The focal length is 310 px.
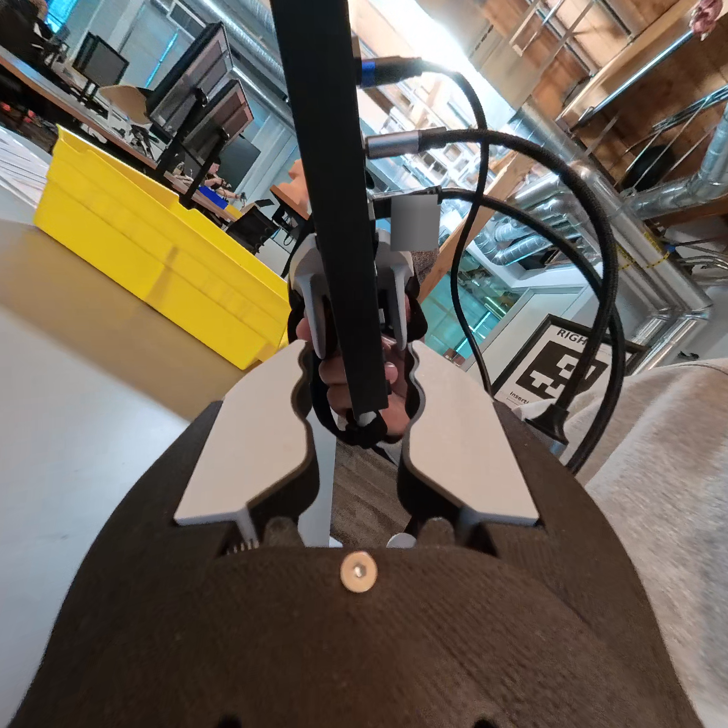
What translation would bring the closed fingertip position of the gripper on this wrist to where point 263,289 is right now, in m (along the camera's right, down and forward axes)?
(-0.111, -0.075, 0.195)

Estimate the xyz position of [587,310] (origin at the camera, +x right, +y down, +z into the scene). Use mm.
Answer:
(2079, -495, 2836)

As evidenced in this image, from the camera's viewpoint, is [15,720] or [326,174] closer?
[15,720]

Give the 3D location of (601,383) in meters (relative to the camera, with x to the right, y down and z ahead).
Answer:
(0.565, 0.047, 0.726)

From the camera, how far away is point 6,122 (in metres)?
2.651

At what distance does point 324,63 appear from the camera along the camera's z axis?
8.6 centimetres

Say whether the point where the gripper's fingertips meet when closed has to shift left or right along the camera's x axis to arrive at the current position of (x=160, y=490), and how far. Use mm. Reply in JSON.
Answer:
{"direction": "left", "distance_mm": 43}

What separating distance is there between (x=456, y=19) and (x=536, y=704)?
313.2cm

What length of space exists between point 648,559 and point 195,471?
290 millimetres

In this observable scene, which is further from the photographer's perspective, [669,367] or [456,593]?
[669,367]

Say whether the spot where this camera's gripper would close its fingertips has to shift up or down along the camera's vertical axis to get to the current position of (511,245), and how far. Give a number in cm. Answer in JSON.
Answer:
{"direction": "up", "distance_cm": 154.5}

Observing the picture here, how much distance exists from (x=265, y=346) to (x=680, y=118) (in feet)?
11.518

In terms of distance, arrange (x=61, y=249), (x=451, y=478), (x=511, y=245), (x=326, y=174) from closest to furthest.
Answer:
1. (x=451, y=478)
2. (x=326, y=174)
3. (x=61, y=249)
4. (x=511, y=245)

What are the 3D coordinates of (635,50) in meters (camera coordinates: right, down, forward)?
(1.672, -1.929, 1.882)

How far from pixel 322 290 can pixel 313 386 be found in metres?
0.083

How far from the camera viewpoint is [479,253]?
417.1cm

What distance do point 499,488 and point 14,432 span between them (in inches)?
8.52

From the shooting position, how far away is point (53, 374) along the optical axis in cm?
19.0

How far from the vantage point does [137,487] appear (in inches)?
2.67

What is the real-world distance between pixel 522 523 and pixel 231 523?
5.9 cm

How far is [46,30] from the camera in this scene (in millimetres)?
2536

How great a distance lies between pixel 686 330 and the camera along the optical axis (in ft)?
7.835

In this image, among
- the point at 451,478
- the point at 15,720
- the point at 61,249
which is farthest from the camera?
the point at 61,249

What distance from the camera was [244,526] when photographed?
63 mm

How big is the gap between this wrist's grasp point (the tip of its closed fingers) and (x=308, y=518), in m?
0.164

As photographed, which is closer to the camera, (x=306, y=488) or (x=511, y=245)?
(x=306, y=488)

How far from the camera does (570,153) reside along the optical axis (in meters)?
2.329
